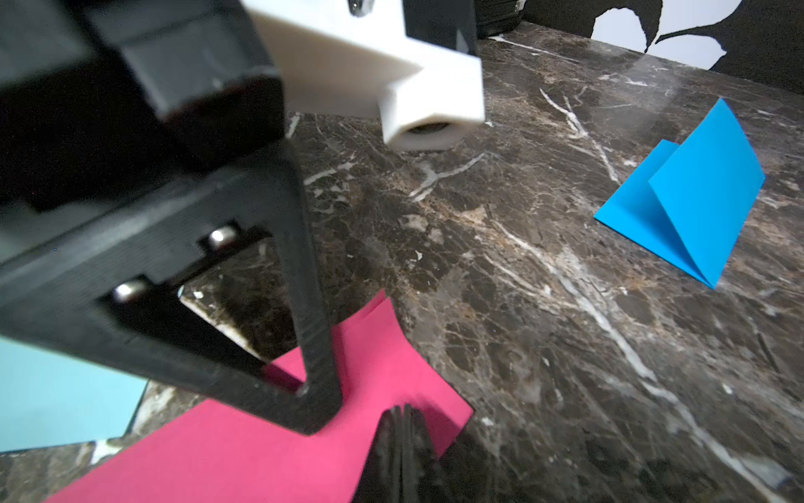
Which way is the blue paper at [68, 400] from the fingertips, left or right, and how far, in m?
0.123 metres to the left
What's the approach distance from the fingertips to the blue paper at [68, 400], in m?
0.007 metres
